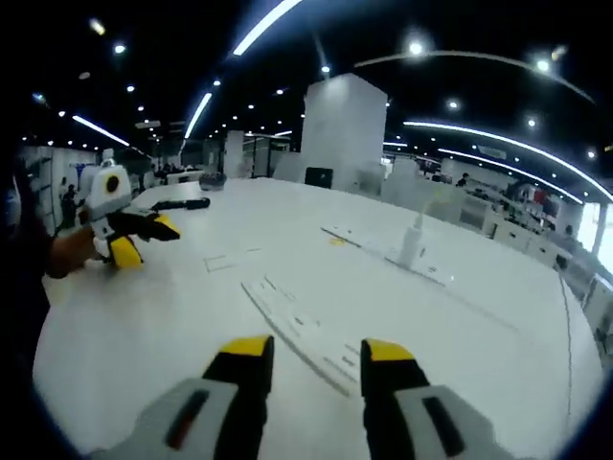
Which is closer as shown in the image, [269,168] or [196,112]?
[196,112]

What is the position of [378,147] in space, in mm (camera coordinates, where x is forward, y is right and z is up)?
(3025, 1103, 1668)

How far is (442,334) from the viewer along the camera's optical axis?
6.10 inches

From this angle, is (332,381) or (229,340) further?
(229,340)

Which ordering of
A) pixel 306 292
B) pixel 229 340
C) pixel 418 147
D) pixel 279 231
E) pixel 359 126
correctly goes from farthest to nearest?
pixel 418 147 > pixel 359 126 > pixel 279 231 > pixel 306 292 > pixel 229 340

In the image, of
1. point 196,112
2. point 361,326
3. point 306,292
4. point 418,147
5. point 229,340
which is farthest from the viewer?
point 418,147

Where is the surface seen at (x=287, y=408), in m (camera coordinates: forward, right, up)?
(0.097, -0.017, -0.104)

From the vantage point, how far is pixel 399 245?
0.381 m

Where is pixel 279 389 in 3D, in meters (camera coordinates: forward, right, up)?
(0.110, -0.023, -0.098)

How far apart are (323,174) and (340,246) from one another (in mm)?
2500

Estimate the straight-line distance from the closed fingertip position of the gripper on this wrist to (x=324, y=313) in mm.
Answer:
62

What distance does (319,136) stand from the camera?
2899 mm

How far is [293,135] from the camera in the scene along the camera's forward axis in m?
4.589

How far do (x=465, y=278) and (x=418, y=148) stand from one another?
224.82 inches

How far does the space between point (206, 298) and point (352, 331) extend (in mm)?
153

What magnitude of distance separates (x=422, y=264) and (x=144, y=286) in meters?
0.416

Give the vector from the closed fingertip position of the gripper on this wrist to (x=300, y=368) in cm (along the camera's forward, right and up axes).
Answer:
(0.1, -2.1, -3.5)

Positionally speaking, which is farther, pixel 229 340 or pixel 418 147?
pixel 418 147

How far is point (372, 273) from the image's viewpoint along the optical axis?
0.271 meters

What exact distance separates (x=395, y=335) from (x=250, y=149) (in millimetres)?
6124

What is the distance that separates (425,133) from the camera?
408.1 cm

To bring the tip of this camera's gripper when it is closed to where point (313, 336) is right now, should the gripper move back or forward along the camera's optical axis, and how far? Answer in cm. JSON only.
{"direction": "forward", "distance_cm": 3.0}

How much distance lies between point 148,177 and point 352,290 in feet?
16.855

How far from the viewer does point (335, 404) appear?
10.1 cm

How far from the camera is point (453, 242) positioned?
432 millimetres

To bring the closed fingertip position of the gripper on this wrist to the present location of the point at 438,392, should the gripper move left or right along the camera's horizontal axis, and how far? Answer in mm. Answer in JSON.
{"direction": "right", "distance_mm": 36}

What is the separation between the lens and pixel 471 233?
21.61 inches
